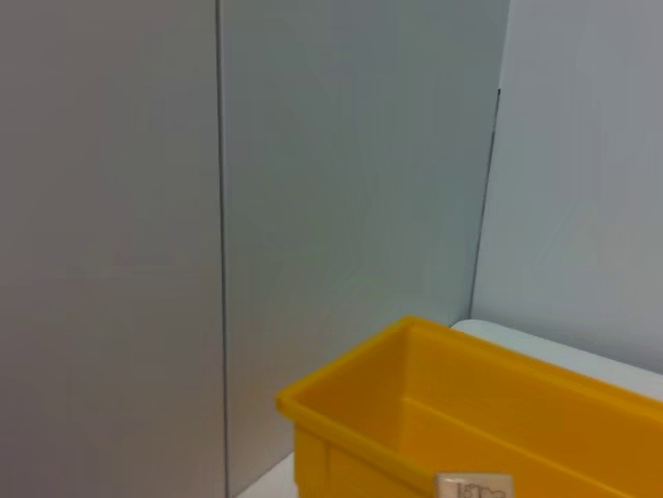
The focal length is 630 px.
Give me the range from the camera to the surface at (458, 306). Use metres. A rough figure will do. 0.72
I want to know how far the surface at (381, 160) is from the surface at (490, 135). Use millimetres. 231
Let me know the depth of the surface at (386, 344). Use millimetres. 407
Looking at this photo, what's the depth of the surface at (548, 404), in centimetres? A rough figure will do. 38
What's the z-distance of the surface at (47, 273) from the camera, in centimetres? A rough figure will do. 28
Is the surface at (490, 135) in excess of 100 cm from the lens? no
